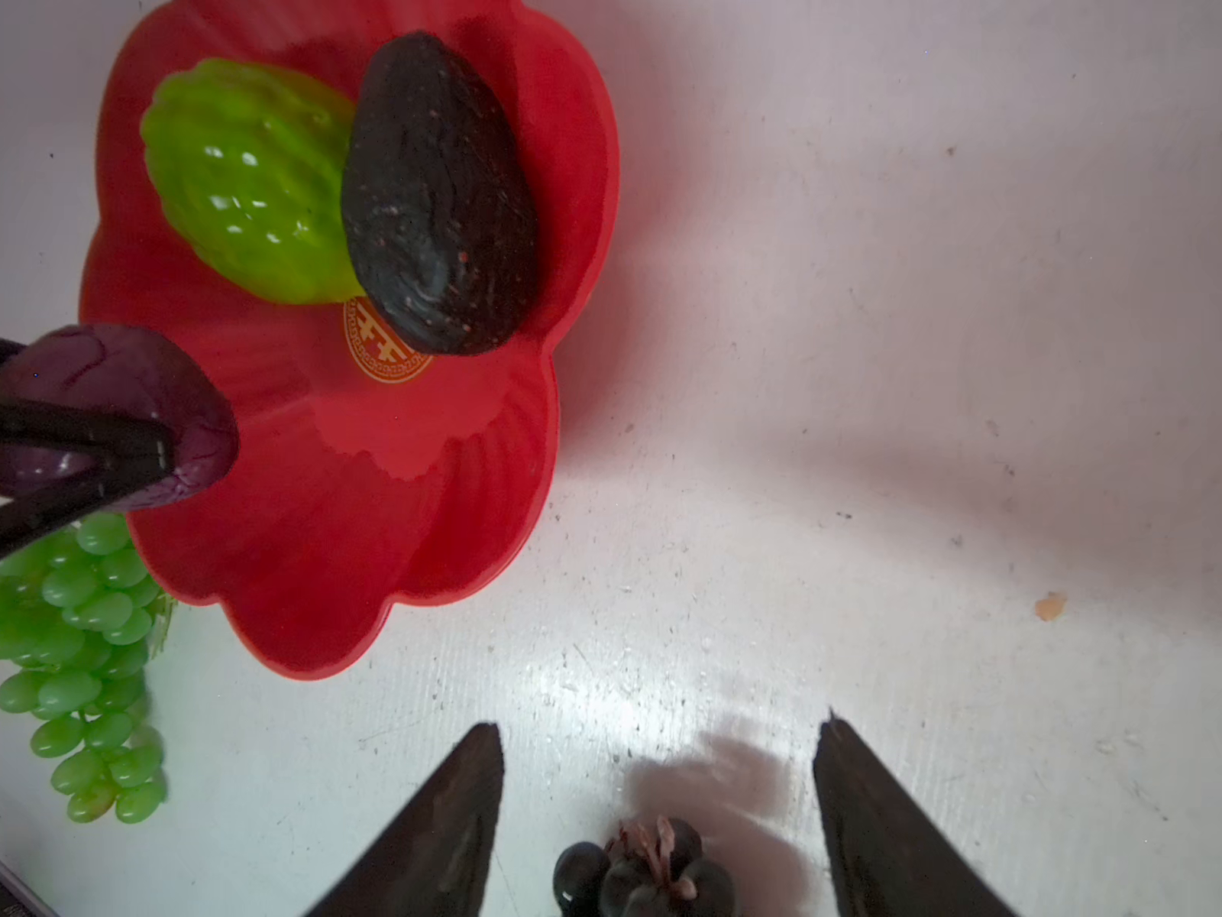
If a curtain were drawn across the photo starting from the right edge, would the fruit bowl at column 379, row 498 be hidden before the centre is?
1: yes
2: no

2: no

Coming at the bumpy green ball from the same side as the blackish avocado: is that the right or left in the camera image?
1: right
2: left

1: right

Would the fruit bowl at column 379, row 498 get closer to the centre if the camera's view shifted left?
1: no
2: yes

2: yes

If this image were projected onto a thin translucent screen, which side of the blackish avocado would the bumpy green ball seem to be on, left or right, to someone standing behind the screen?
1: left
2: right

2: right

